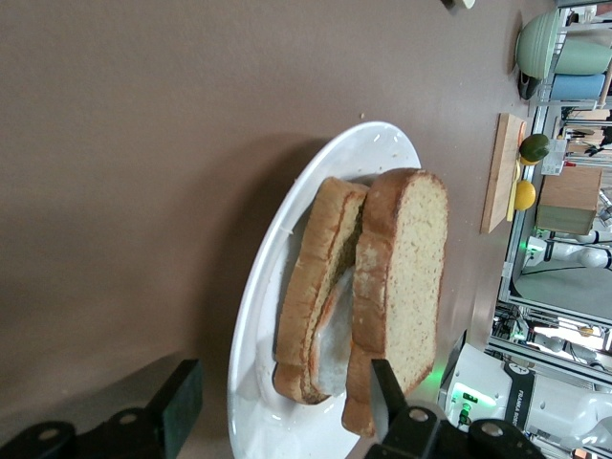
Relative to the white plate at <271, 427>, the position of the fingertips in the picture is higher.
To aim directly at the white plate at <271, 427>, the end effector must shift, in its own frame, down.
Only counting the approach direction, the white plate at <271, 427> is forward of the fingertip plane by 2 cm.
